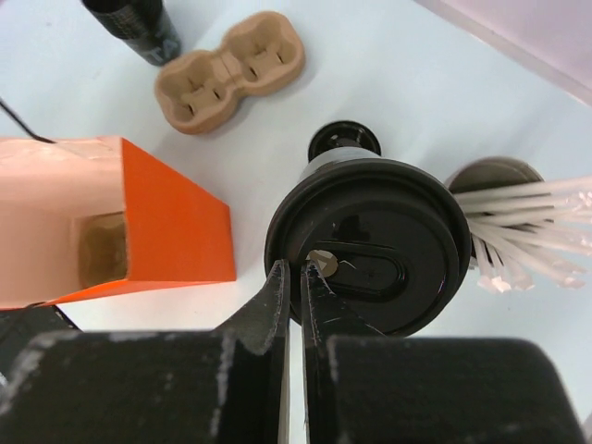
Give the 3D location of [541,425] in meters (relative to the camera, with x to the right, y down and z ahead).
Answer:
(0.020, 0.016, 0.029)

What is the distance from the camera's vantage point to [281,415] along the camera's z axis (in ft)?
0.22

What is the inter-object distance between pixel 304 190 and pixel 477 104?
1.542 feet

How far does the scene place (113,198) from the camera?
0.45 m

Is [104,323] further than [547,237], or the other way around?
[104,323]

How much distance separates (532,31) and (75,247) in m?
0.70

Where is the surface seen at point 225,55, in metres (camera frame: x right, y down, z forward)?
(-0.104, -0.234, 0.501)

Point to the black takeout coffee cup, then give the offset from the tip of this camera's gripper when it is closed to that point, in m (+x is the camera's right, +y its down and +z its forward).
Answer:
(369, 242), offset (0.030, -0.009, 0.002)

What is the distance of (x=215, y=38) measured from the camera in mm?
574

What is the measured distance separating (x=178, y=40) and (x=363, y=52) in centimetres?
28.7

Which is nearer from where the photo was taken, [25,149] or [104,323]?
[25,149]

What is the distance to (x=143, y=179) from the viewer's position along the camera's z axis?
0.30 metres

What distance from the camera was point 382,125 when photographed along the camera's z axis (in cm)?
52.2

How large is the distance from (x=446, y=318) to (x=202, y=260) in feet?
1.05

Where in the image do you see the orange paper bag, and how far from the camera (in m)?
(158, 213), 0.313 m

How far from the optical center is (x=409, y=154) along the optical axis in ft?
1.68

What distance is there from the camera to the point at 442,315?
1.560ft

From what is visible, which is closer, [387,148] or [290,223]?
[290,223]

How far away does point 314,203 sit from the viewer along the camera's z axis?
5.86 inches
